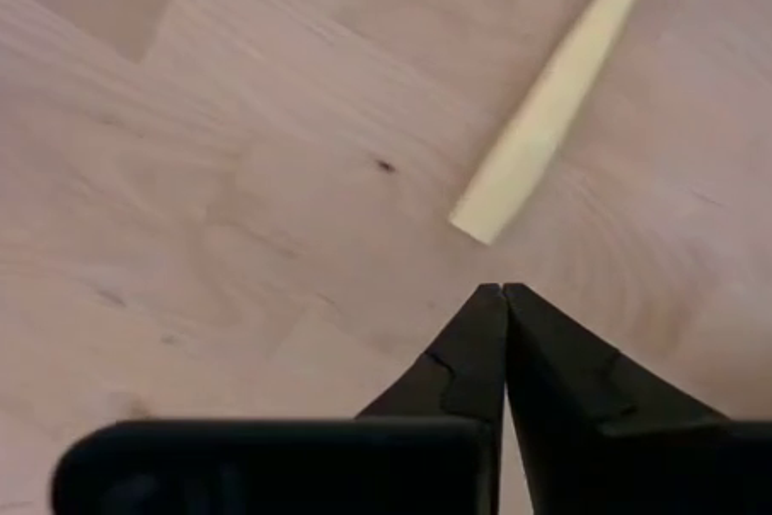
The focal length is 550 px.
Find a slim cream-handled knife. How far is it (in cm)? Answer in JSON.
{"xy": [520, 156], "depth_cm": 18.4}
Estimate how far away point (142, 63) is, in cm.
19.2
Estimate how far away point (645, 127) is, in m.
0.195
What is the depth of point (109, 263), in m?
0.200
